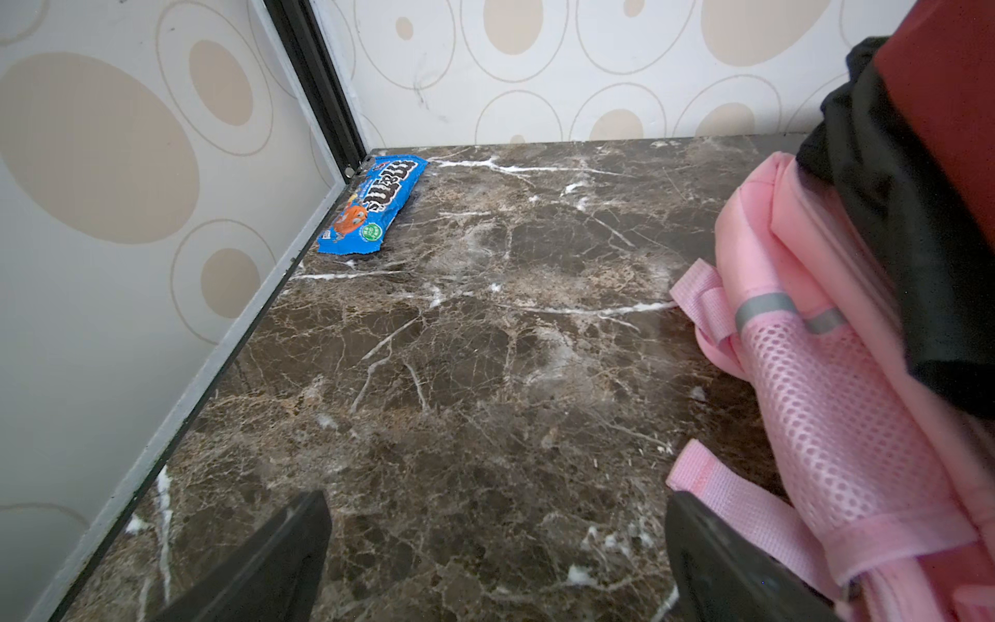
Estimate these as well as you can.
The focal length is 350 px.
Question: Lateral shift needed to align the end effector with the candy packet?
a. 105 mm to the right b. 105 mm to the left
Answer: b

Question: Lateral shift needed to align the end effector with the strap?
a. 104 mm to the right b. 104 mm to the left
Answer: a

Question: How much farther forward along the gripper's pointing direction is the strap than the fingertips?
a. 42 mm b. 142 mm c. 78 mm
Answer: a

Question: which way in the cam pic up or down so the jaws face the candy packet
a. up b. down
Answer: a

